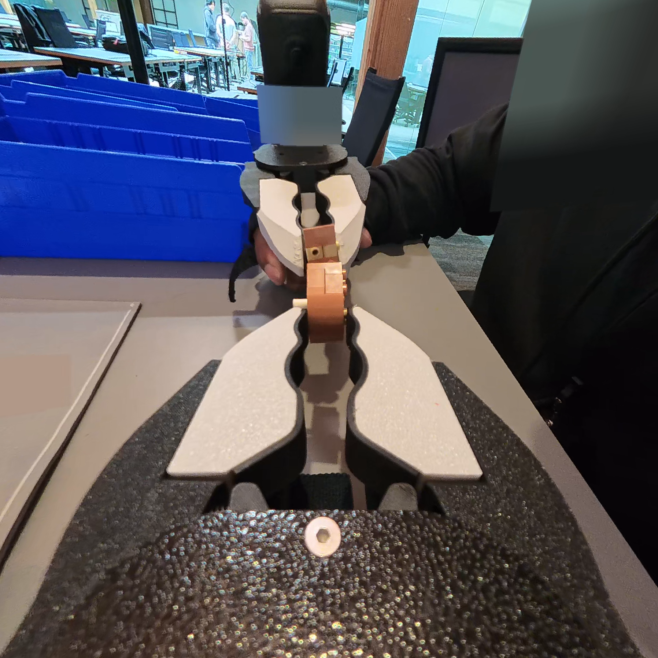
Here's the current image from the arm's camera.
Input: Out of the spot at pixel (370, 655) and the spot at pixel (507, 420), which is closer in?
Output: The spot at pixel (370, 655).
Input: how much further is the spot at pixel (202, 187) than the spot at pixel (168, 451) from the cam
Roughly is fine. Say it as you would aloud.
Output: Twenty centimetres.
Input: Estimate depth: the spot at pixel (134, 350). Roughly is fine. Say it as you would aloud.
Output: Twenty-two centimetres.
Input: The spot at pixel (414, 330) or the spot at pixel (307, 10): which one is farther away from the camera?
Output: The spot at pixel (414, 330).
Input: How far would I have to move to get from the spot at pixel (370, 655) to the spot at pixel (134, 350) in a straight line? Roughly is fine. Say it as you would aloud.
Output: Twenty-four centimetres.
